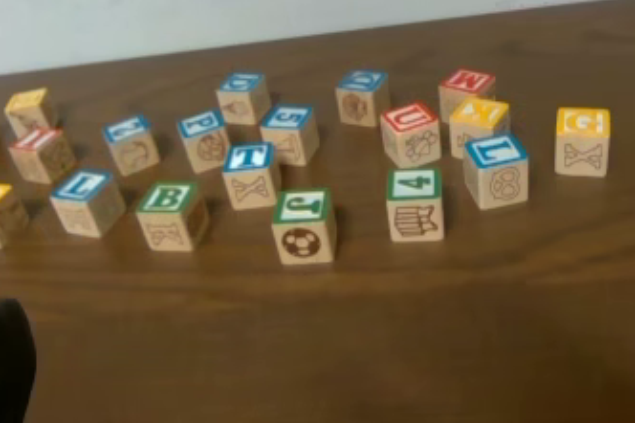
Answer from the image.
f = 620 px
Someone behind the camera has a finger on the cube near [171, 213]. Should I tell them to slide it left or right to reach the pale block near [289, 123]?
right

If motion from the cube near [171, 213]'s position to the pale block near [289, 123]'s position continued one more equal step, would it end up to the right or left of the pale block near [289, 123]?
right

